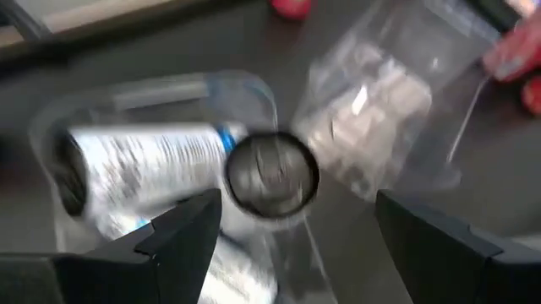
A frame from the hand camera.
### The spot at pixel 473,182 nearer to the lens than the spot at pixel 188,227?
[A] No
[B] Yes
[A]

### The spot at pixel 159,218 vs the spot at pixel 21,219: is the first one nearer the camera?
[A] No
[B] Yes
[B]

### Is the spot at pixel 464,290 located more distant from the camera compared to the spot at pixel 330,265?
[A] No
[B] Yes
[A]

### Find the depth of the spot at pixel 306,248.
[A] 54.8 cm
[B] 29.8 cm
[B]

